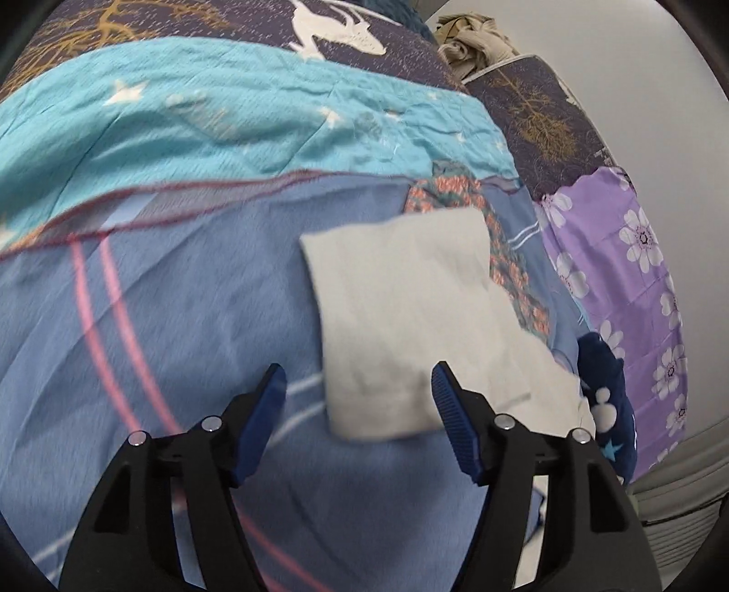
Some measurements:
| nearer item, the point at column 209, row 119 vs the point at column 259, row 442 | point at column 259, row 442 |
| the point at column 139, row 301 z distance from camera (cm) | 8 |
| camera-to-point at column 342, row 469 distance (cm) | 11 |
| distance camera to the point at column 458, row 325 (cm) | 15 |
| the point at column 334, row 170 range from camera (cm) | 18 |
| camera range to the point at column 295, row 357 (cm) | 12 |
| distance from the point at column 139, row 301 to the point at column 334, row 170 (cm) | 15 |
